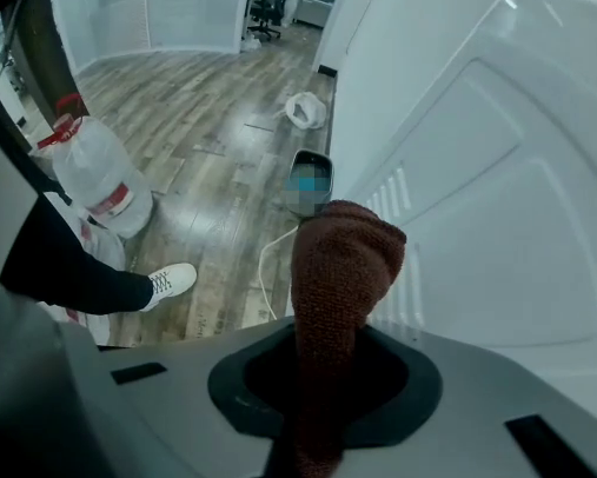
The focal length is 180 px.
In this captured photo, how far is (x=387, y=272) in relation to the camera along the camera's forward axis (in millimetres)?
89

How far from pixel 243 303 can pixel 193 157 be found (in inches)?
29.45

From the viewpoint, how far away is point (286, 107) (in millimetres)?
1050

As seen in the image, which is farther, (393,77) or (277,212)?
(277,212)

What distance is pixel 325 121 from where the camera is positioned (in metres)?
1.12

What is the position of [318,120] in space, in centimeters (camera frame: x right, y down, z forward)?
(11.8, -82.4, 108.3)

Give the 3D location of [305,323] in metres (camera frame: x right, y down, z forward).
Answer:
(0.003, 0.040, 0.081)

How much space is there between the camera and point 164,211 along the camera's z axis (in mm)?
701

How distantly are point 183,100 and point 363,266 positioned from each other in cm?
154.7

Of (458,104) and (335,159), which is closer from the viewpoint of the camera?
(458,104)

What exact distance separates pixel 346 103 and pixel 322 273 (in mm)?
1055

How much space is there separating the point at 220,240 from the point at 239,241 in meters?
0.08

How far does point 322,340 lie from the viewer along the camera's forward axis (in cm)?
7.8

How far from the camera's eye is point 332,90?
1.35 meters

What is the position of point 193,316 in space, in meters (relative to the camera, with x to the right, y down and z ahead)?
(-0.390, 0.283, 0.602)

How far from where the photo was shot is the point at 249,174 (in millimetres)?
841

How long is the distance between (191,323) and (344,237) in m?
0.73

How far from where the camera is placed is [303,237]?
0.10m

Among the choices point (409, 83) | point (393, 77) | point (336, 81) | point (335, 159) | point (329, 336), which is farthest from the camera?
point (336, 81)

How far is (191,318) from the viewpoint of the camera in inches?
23.51

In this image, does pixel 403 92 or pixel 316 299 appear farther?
pixel 403 92

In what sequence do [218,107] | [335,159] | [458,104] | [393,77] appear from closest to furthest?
[458,104] → [393,77] → [335,159] → [218,107]

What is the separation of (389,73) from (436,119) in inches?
10.60
